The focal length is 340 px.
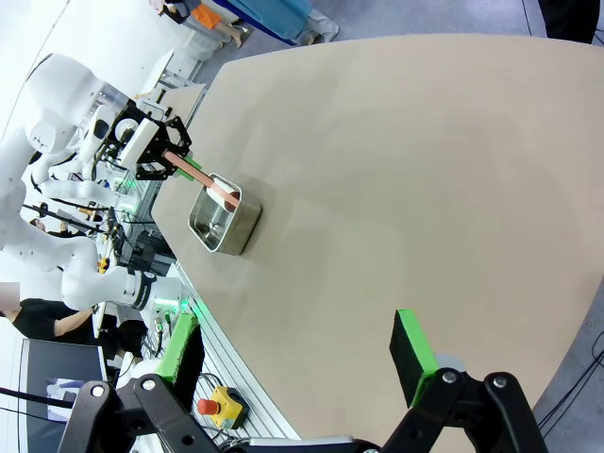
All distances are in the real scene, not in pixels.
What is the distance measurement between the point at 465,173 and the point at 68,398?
130.7 centimetres

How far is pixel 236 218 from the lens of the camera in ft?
1.887

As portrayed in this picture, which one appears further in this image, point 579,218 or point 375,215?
point 375,215

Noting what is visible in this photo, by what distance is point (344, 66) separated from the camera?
58.4 centimetres

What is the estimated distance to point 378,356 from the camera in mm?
366

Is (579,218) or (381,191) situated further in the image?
(381,191)

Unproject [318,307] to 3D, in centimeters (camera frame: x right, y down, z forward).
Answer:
(2.1, 10.0, 45.5)

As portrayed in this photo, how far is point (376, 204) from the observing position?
437mm

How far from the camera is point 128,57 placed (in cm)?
430.9

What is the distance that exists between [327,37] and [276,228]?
2324mm

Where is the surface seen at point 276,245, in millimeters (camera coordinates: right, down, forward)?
(-42, 20, 558)

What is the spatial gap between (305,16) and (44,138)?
2.264m

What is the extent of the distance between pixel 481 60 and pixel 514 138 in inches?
5.34

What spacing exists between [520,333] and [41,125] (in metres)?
0.701

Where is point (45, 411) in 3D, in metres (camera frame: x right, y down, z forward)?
(-0.843, 0.583, 0.783)

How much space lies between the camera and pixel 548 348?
0.239m

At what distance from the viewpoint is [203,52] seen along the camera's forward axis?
504.3 centimetres

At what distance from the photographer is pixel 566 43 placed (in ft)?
0.924

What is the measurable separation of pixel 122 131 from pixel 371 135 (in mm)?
372

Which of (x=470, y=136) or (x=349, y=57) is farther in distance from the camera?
(x=349, y=57)

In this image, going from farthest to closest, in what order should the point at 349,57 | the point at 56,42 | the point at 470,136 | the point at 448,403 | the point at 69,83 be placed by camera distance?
the point at 56,42, the point at 349,57, the point at 69,83, the point at 470,136, the point at 448,403

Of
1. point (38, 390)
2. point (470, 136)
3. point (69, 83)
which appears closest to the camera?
point (470, 136)

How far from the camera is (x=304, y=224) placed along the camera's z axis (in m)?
0.526
